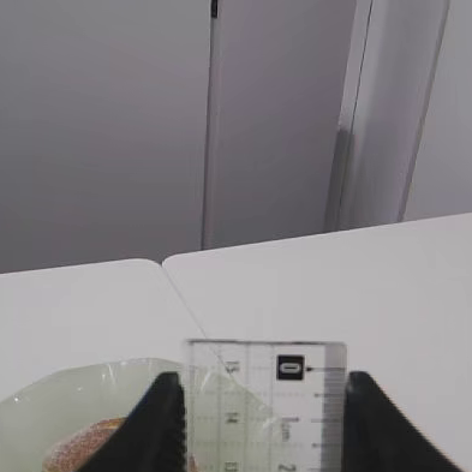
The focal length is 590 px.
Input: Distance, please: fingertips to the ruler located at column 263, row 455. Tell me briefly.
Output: That's about 0.014 m.
